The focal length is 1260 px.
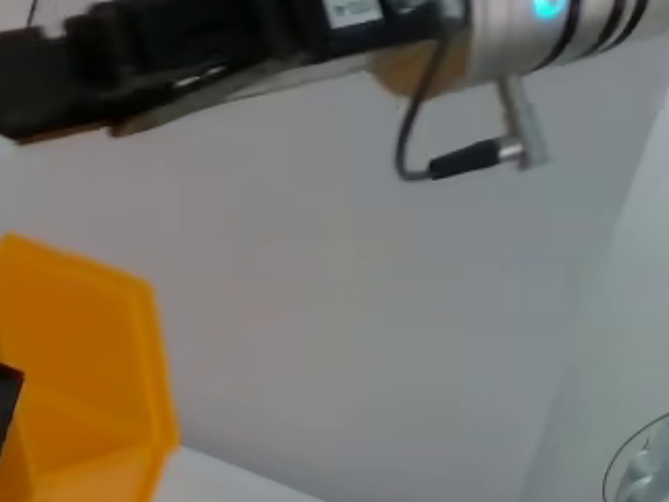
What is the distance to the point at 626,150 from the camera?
2.539 ft

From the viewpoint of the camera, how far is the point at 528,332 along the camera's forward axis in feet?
2.572

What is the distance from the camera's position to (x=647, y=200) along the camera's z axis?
2.446 metres

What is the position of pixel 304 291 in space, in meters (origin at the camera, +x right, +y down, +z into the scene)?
(-0.019, 0.026, 0.802)

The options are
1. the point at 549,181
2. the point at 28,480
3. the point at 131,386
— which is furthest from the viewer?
the point at 549,181

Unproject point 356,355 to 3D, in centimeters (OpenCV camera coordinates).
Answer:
(1.4, 6.6, 79.8)

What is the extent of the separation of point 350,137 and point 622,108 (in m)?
0.165

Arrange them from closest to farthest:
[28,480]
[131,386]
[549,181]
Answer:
[28,480] < [131,386] < [549,181]

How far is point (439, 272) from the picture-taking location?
78.9cm

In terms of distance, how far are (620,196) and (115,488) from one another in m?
0.403

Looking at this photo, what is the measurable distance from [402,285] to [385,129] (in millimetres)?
97

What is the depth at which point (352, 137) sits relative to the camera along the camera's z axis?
0.795 m

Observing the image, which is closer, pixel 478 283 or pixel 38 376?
pixel 38 376

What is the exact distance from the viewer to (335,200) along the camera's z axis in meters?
0.797

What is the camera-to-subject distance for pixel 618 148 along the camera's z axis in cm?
77.3

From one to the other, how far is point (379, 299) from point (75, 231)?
0.204 meters

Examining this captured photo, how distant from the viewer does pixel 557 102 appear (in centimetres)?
77.5

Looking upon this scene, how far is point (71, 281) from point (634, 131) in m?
0.386

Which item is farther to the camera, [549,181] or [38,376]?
[549,181]

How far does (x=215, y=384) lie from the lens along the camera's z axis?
2.667 feet

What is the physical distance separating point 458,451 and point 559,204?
16.7 cm

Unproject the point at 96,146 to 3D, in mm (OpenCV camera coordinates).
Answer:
(-153, -67, 822)

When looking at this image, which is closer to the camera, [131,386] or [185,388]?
[131,386]
